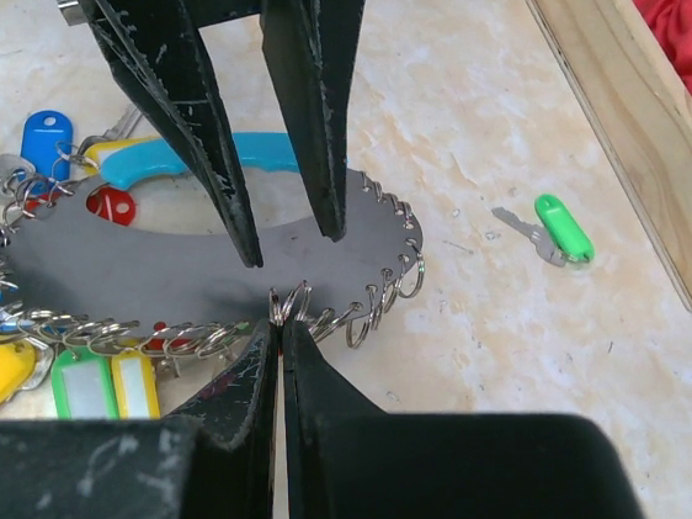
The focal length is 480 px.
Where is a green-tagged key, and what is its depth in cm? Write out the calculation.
Location: (570, 237)
Opposite edges: (539, 196), (587, 262)
Size in pixels = sqrt((587 - 539)^2 + (262 - 196)^2) = 82 px
Actual size ≈ 4.8 cm
Distance = focal length * actual size / size in pixels = 480 * 4.8 / 82 = 28.1 cm
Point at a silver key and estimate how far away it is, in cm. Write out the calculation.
Location: (537, 233)
Opposite edges: (506, 210), (565, 263)
Size in pixels = sqrt((565 - 506)^2 + (263 - 210)^2) = 79 px
Actual size ≈ 4.7 cm
Distance = focal length * actual size / size in pixels = 480 * 4.7 / 79 = 28.6 cm
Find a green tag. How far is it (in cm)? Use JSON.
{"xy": [83, 387], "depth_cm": 18.5}
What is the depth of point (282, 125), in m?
0.276
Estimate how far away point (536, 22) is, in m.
0.368
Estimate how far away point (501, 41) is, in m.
0.349
